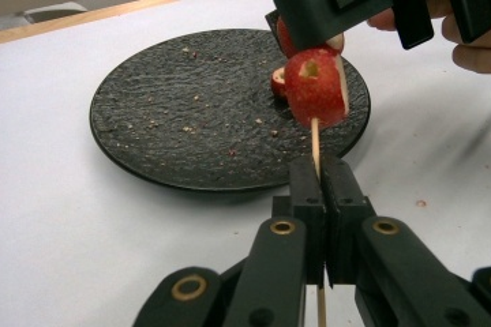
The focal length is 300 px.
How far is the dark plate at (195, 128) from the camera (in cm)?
21.2
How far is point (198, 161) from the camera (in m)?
0.188
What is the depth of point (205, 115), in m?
0.226
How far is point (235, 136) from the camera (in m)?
0.211
